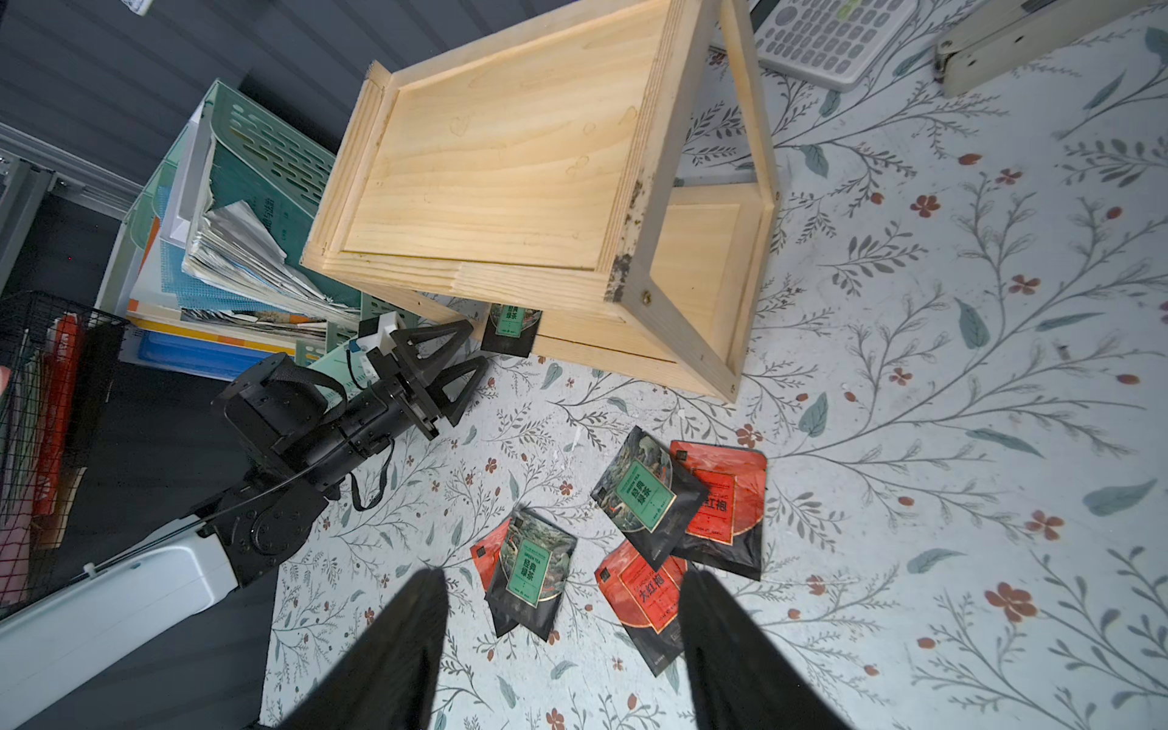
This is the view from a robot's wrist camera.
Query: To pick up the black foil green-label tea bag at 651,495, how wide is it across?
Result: My estimate is 8.8cm.
